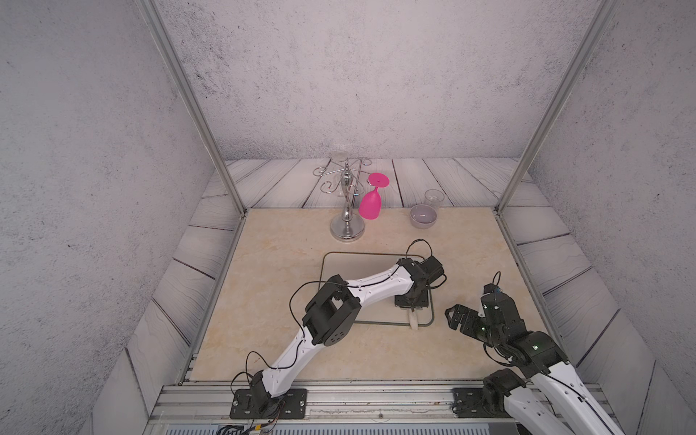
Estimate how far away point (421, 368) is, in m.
0.810
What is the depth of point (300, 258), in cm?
107.1
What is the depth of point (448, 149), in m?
1.049
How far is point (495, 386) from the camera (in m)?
0.649
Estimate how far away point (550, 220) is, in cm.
96.3
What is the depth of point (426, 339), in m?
0.869
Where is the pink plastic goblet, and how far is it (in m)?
(370, 207), 1.035 m
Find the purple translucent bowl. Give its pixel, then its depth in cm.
(422, 216), 116.7 cm
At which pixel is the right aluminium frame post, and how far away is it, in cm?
(566, 98), 87.5 cm
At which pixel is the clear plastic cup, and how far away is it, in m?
(435, 197), 1.217 m
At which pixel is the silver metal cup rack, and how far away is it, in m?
(348, 226), 1.152 m
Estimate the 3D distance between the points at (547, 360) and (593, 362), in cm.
46.1
